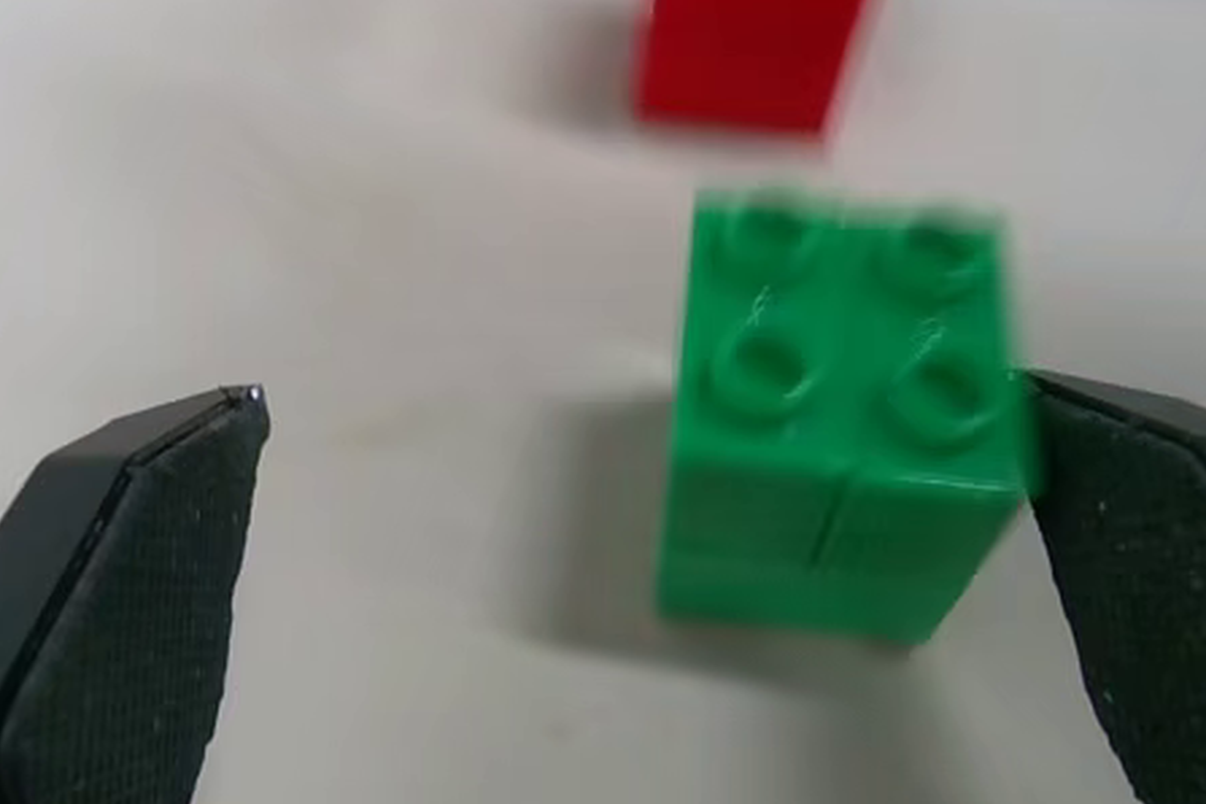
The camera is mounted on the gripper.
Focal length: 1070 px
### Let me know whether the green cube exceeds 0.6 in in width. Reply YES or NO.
YES

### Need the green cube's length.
1.8 in

